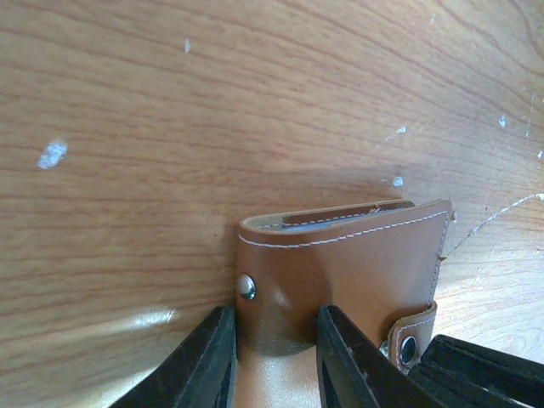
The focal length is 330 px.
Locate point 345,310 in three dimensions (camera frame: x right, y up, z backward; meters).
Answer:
(0.022, -0.031, -0.097)

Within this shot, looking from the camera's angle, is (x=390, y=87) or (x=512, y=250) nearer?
(x=390, y=87)

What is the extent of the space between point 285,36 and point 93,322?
0.080 m

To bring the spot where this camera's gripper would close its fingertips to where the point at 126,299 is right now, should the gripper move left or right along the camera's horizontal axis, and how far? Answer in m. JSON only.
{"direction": "left", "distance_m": 0.035}

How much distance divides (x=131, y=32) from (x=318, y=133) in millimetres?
52

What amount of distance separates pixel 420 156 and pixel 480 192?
5.3cm

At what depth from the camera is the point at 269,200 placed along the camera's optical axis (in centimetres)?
9.1

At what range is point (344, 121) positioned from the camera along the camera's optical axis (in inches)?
3.78

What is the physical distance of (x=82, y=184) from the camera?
2.61 inches

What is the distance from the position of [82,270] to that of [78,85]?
0.125ft

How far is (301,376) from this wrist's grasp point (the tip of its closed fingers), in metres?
0.016

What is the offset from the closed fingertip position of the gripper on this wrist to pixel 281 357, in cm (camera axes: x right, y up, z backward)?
(0.2, -0.6, 0.6)

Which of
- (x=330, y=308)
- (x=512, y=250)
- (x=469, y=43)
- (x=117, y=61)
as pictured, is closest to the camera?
(x=117, y=61)

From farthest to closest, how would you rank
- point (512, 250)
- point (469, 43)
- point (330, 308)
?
point (512, 250)
point (469, 43)
point (330, 308)

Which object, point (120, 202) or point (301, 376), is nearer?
point (120, 202)

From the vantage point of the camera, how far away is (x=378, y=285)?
103 mm

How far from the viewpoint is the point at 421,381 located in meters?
0.098

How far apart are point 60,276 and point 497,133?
165 millimetres

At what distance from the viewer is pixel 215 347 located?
2.84 inches

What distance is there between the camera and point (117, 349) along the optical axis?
82 mm

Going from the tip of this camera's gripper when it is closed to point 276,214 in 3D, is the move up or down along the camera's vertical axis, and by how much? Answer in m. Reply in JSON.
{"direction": "up", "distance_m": 0.032}

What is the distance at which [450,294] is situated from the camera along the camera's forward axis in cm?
16.8

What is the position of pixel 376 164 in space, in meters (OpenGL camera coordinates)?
(0.035, 0.013, -0.108)

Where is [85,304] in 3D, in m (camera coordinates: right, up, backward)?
(-0.041, -0.022, -0.074)

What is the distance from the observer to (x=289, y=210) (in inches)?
3.77

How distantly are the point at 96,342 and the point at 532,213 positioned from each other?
219mm

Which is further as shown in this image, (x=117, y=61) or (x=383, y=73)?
(x=383, y=73)
